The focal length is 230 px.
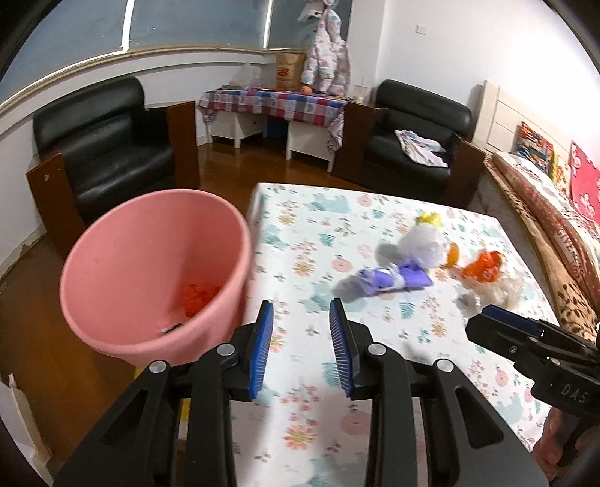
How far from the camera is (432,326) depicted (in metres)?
0.21

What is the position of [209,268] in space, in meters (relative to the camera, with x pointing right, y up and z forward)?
(-0.139, -0.032, 0.331)

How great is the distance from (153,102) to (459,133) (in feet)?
7.63

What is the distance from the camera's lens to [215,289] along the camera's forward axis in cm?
34.1

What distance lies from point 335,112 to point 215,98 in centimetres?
108.6

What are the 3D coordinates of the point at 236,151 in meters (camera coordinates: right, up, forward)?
(-0.551, 0.816, 1.794)

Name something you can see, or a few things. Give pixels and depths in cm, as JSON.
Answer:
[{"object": "table", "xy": [319, 412], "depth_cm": 14.0}]

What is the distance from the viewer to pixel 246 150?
1.82 m

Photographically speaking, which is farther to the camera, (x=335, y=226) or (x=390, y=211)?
(x=390, y=211)

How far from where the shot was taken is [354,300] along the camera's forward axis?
225 mm

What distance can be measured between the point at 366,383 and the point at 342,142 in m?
1.49

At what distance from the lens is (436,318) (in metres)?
0.21

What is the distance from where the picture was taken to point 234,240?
243mm

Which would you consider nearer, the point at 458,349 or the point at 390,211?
the point at 458,349

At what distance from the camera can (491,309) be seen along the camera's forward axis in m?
0.13

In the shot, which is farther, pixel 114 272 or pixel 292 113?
pixel 292 113

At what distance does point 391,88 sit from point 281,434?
2.03 meters

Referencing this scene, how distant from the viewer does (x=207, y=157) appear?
1.66m
